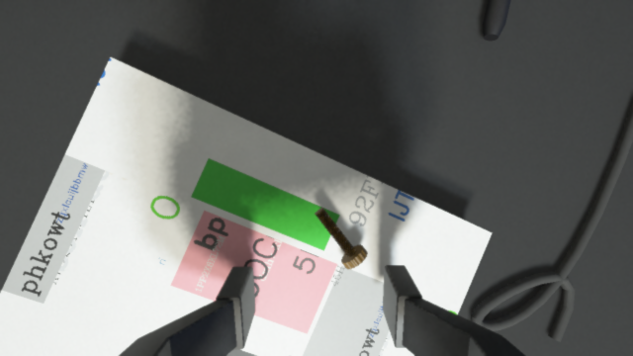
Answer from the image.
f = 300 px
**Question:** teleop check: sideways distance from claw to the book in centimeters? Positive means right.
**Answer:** -4.8

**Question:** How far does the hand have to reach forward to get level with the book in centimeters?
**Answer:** 0.6

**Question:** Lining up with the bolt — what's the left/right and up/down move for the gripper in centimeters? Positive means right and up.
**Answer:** 1.4, 1.4

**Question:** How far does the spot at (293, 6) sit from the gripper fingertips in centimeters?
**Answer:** 13.4

